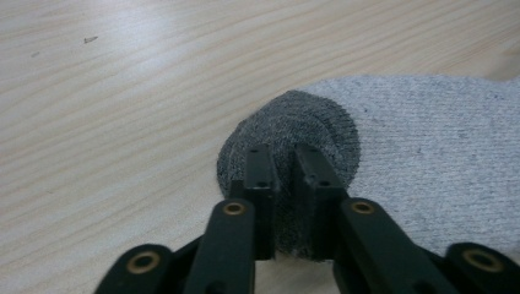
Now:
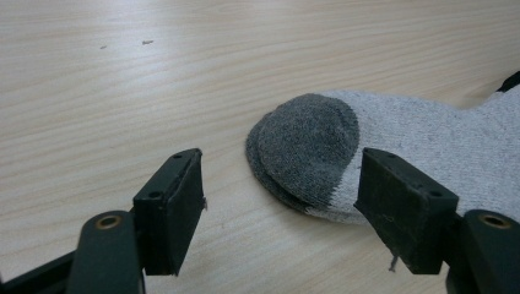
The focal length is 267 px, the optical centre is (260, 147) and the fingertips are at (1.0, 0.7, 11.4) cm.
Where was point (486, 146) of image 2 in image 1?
out of view
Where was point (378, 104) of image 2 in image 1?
[388, 92]
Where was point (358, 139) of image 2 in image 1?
[359, 154]
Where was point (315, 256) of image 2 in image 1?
out of view
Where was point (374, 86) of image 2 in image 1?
[383, 57]
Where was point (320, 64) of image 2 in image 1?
[311, 37]
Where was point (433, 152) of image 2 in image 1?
[466, 156]
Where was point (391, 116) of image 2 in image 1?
[408, 108]
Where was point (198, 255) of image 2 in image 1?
out of view
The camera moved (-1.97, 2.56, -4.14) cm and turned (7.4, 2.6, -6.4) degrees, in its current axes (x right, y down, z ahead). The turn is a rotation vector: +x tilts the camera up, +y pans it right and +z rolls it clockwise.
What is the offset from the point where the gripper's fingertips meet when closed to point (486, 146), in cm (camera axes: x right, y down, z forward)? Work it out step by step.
In image 1: out of view, so can't triangulate
Depth by eye: about 18.1 cm
Right of the camera: about 15.5 cm
Down from the camera: about -0.1 cm
From the fingertips = (right, down, depth) - fingertips = (15.5, -0.1, 18.1) - (1.0, 0.7, 11.4) = (14.5, -0.8, 6.7) cm
Between the fingers? no
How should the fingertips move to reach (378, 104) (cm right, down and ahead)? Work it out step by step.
In image 1: (388, 92)
Lens distortion: small
Corrected for the turn = (388, 92) rotated by (-7.4, -2.6, 6.4) degrees = (375, 141)
Parallax in y = 141 - 104 = 37 px
Pixels from centre = 141 - 147 = -6 px
Depth = (focal length * move down - pixels from centre * move ahead) / parallax = (267 * 2.56 - (-6) * (-4.14)) / 37 = (683.52 - 24.84) / 37 = 658.68 / 37 = 17.8 cm
Right of the camera = (x - centre x) * depth / focal length = (378 - 260) * 17.8 / 267 = 7.9 cm
Down from the camera = (y - centre y) * depth / focal length = (104 - 147) * 17.8 / 267 = -2.9 cm
From the fingertips = (right, down, depth) - fingertips = (7.9, -2.9, 17.8) - (1.0, 0.7, 11.4) = (6.9, -3.6, 6.4) cm
Between the fingers? no
